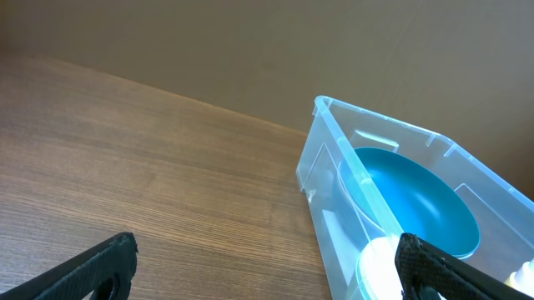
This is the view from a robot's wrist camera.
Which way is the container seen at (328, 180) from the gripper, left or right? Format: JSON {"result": "right"}
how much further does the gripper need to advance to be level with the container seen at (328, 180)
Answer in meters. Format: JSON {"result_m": 0.227}
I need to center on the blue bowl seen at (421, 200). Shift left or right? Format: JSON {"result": "right"}
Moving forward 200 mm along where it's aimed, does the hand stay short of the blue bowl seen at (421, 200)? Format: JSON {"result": true}
